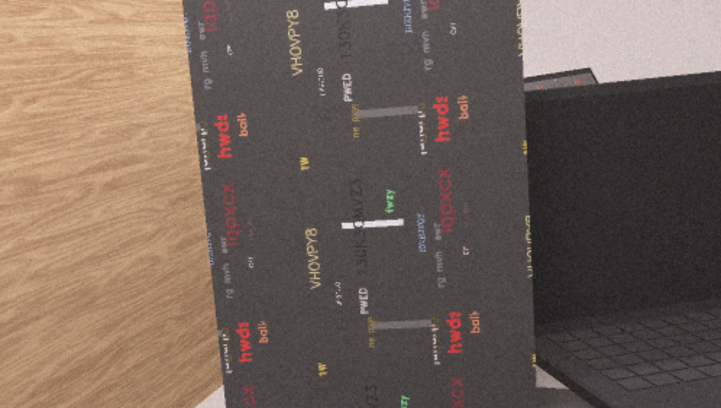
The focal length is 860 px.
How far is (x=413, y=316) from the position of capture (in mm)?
482

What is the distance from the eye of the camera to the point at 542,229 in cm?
66.1

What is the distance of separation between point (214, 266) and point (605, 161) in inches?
13.14

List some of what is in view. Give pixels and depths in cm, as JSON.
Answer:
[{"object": "box", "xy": [368, 200], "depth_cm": 47.1}, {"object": "laptop", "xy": [711, 261], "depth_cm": 69.8}]

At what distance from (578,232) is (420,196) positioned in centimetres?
24.0

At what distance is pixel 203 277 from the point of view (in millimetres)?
1087

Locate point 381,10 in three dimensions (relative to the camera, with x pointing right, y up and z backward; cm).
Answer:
(1.1, 10.1, -45.3)

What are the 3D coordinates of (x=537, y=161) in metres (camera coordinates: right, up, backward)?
(0.131, 0.032, -0.658)

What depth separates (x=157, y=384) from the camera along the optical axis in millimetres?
983

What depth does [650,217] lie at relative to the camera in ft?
2.242

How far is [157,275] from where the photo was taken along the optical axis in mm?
985

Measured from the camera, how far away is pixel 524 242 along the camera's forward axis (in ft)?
1.551

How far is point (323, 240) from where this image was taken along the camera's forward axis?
476 millimetres
